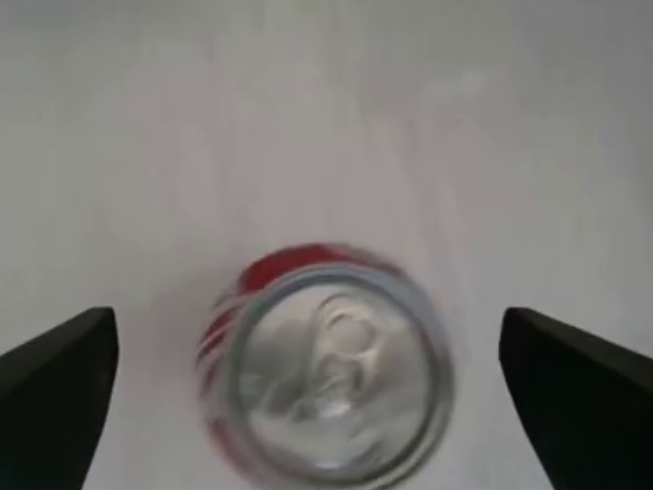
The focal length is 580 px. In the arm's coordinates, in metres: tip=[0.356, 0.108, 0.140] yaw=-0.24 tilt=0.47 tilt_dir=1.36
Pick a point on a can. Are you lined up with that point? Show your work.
Can: pixel (325, 370)
Spot straight below the gripper: (292, 317)
Error right in the picture ≈ 0.015 m
Error up in the picture ≈ -0.022 m
Picture right, in the arm's axes = (cos(yaw), sin(yaw)) = (cos(-0.24), sin(-0.24)) = (0.971, -0.238)
Picture up, in the arm's axes = (-sin(yaw), cos(yaw)) = (0.238, 0.971)
Move = error right × picture right + error up × picture up = 0.015 × (0.971, -0.238) + (-0.022) × (0.238, 0.971) = (0.009, -0.025) m
Target = tip + move = (0.356, 0.108) + (0.009, -0.025) = (0.365, 0.083) m
Length of the move = √(0.009² + (-0.025)²) = 0.027 m
Lined up (within 0.02 m)? 0.027 ≥ 0.02, so no
